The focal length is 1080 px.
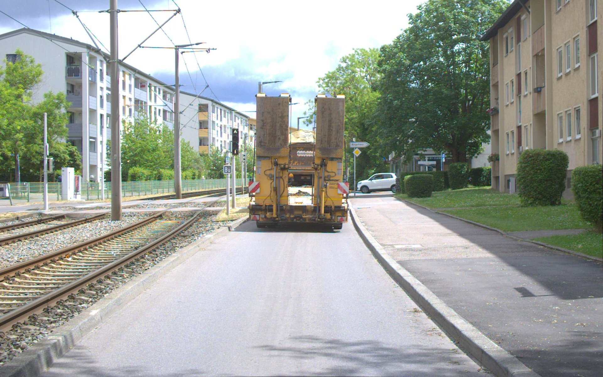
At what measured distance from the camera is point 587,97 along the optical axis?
4178 centimetres

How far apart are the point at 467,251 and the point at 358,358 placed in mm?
9904

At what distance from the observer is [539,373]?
7.41 meters

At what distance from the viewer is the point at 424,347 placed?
9206mm

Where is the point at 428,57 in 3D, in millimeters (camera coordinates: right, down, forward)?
(8243, -8049, 68766)

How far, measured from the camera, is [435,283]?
13.7 meters

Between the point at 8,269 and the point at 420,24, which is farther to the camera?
the point at 420,24

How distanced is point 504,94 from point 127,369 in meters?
59.6

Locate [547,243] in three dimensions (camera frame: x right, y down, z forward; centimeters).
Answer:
(451, 105, 1959)

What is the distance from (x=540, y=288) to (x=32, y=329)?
230 inches

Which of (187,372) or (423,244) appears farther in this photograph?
(423,244)

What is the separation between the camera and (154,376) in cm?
789

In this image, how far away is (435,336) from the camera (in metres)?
10.0

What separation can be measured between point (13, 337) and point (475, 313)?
4522 mm

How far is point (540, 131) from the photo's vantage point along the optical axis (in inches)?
2076

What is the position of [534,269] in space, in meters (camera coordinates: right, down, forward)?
(3.23, 1.16, 14.81)

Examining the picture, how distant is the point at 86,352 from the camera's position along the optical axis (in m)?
8.81

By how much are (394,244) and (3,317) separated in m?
10.4

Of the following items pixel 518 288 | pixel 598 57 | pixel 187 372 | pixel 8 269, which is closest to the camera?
pixel 187 372

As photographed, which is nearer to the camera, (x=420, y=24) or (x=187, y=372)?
(x=187, y=372)

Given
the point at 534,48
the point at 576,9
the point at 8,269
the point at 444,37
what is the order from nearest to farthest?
the point at 8,269
the point at 576,9
the point at 534,48
the point at 444,37

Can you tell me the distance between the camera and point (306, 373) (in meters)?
8.08

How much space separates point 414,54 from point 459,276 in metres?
55.7
